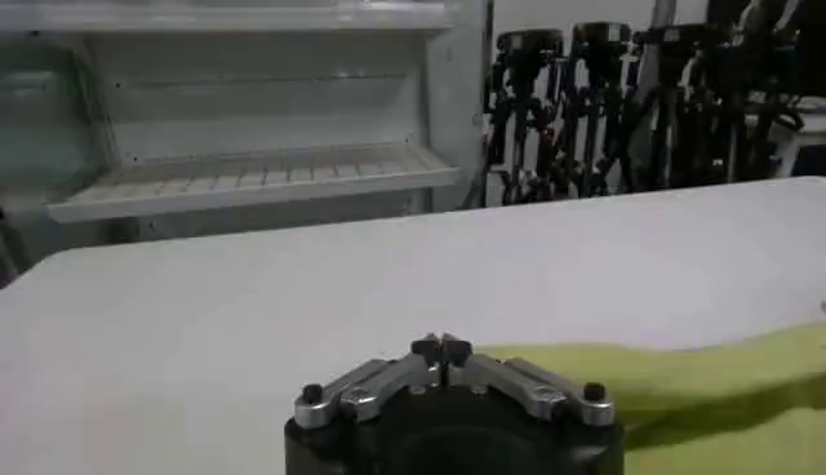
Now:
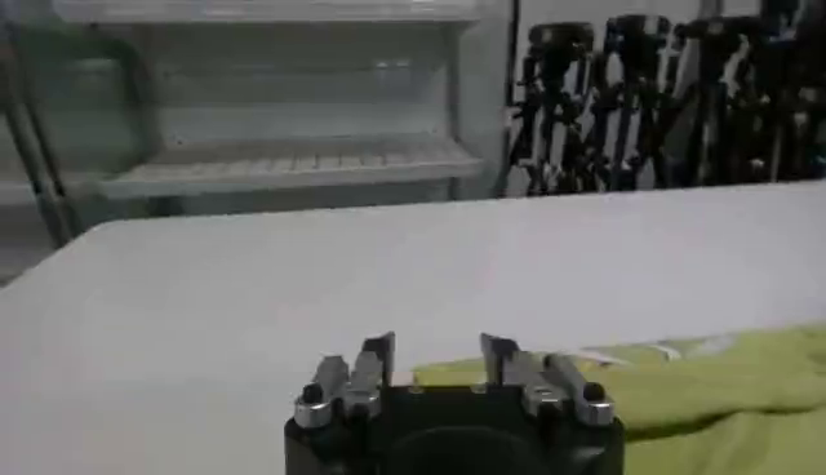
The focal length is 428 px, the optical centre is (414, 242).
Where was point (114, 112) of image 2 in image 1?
[59, 129]
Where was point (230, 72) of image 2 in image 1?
[189, 84]
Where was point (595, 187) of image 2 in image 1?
[567, 191]
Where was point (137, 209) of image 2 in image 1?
[90, 233]
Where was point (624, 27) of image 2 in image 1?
[589, 34]
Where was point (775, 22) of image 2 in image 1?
[726, 29]
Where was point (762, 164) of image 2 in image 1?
[721, 164]
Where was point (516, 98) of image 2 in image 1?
[491, 105]
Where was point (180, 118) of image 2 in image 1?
[134, 133]
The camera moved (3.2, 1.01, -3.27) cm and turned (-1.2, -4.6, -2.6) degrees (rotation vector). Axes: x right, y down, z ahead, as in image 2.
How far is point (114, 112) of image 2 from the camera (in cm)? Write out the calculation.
Same point in image 1: (59, 129)
Lens distortion: small
Without the rotation = (59, 129) rotated by (1.2, 4.6, 2.6) degrees = (117, 112)
Disparity in x = 117 − 114 = 3 px, too small to triangulate
Depth ≈ 106.4 cm
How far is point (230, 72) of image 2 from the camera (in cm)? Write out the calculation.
Same point in image 1: (189, 84)
Lens distortion: small
Without the rotation = (189, 84) rotated by (1.2, 4.6, 2.6) degrees = (237, 71)
Disparity in x = 237 − 230 = 7 px, too small to triangulate
Depth ≈ 122.2 cm
